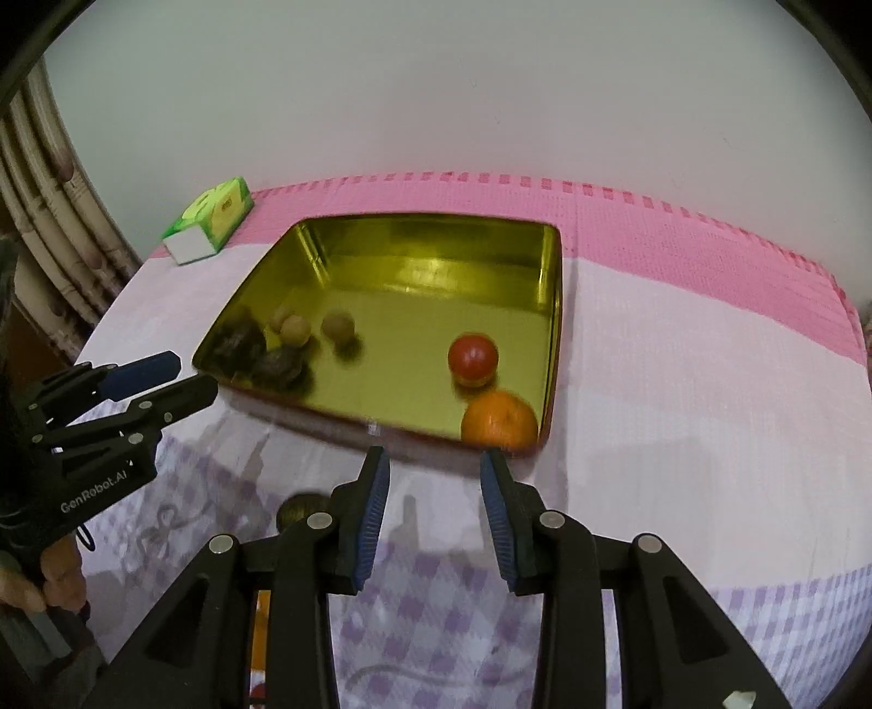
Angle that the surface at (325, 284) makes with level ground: 1 degree
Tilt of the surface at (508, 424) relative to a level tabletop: 11 degrees
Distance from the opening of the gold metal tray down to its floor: 0.044 m
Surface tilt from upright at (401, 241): 1 degree
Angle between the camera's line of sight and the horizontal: 54 degrees
